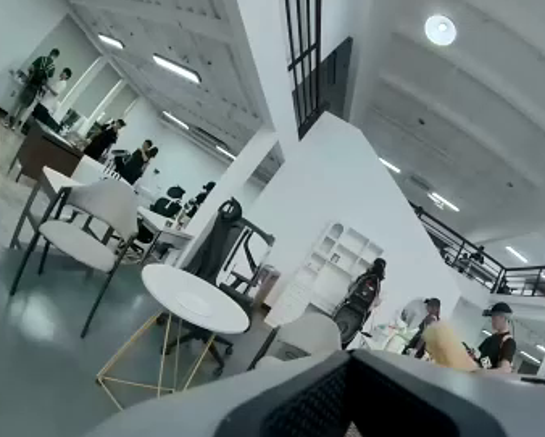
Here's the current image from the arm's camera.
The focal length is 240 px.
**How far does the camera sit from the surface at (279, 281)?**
roughly 3941 millimeters

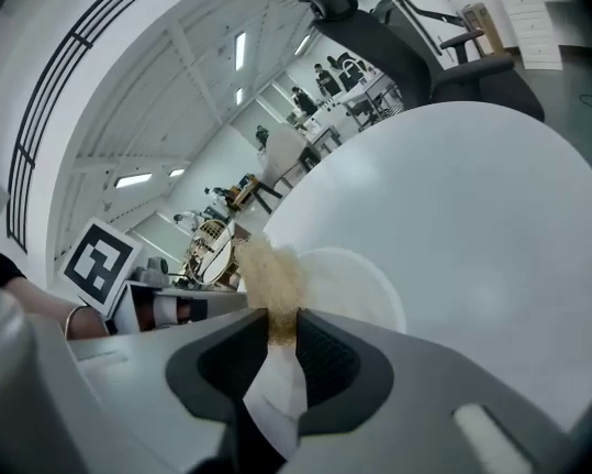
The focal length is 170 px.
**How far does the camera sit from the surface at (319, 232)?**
roughly 239 millimeters

